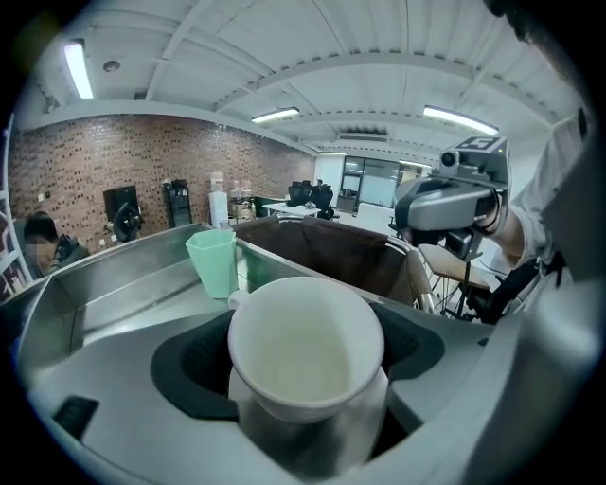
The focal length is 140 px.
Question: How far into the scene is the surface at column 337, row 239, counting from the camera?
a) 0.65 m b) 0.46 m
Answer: b)

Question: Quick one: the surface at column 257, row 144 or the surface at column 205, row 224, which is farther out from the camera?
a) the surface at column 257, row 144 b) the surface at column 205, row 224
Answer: a)

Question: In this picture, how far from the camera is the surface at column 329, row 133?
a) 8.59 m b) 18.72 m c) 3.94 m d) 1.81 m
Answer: c)

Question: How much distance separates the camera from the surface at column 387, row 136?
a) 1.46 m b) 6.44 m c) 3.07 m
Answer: c)

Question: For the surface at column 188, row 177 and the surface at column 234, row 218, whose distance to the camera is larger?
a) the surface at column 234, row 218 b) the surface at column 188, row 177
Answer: a)

